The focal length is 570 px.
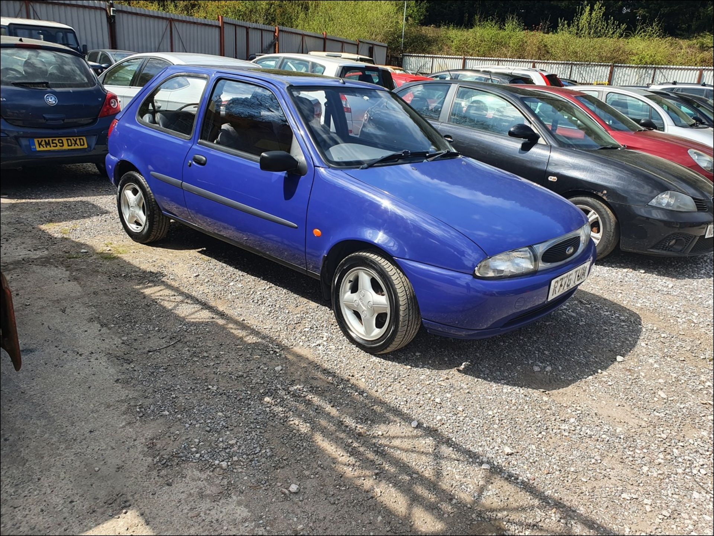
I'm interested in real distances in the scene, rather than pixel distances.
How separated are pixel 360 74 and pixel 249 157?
7647 millimetres

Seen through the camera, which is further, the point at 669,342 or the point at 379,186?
the point at 669,342

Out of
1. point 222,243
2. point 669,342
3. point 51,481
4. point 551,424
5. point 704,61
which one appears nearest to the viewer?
point 51,481

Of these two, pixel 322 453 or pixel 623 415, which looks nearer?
pixel 322 453

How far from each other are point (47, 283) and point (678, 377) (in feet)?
14.9

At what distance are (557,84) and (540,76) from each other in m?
0.60

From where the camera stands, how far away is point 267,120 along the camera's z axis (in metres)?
4.10

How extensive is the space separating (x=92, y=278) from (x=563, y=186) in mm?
4501

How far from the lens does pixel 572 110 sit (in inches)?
263

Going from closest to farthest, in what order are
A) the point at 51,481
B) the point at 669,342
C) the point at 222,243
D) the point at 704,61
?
the point at 51,481 → the point at 669,342 → the point at 222,243 → the point at 704,61

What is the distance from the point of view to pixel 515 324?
137 inches

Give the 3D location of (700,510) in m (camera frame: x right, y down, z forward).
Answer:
(1.57, 1.11, 2.61)

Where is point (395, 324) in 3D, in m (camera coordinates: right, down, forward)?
(0.23, 0.34, 3.45)

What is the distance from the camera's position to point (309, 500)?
2.46m

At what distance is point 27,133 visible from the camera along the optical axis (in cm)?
614

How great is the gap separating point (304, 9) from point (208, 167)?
107ft

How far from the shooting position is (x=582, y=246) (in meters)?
3.87

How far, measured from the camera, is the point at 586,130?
6371 mm

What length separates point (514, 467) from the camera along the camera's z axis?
2783mm

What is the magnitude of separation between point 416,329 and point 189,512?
1.69 metres

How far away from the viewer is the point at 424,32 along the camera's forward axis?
1511 inches

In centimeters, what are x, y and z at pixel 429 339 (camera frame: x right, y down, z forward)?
(51, 50, 397)

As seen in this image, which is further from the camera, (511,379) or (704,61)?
(704,61)
